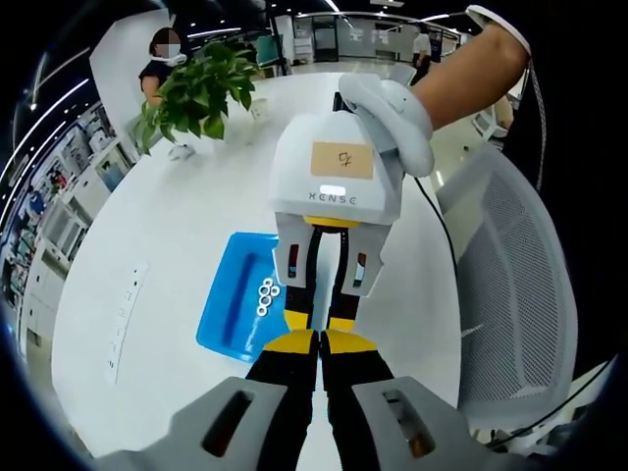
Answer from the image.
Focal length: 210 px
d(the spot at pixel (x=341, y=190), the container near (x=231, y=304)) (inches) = 10.2
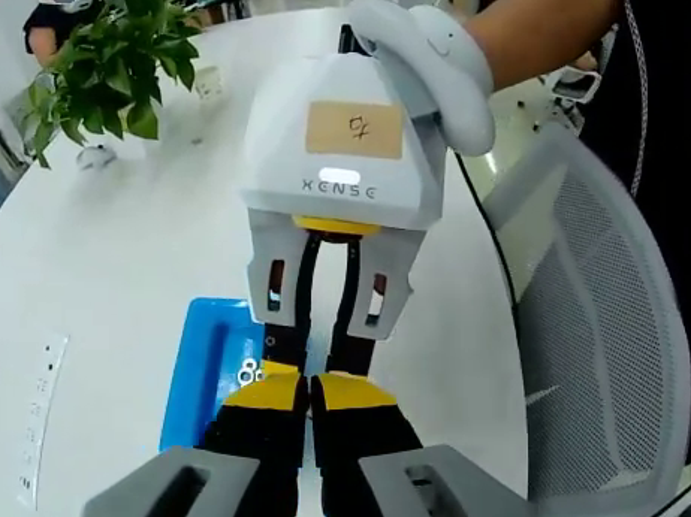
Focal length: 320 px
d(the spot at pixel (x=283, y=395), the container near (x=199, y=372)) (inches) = 9.6
